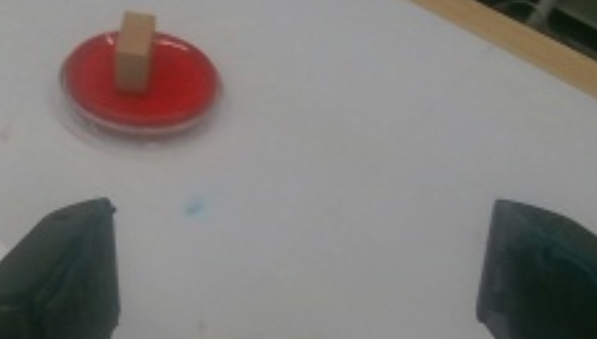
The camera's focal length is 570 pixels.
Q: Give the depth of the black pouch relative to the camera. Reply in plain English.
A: This photo doesn't show any black pouch.
Q: Please determine how far apart the red dish @ <182, 82> and the point at <472, 145> are. Reply in plain English.
A: The red dish @ <182, 82> and the point at <472, 145> are 0.164 metres apart.
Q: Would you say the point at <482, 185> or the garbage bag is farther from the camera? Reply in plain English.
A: I can't see the garbage bag here.
Q: Any block in view? Reply YES or NO.
A: YES.
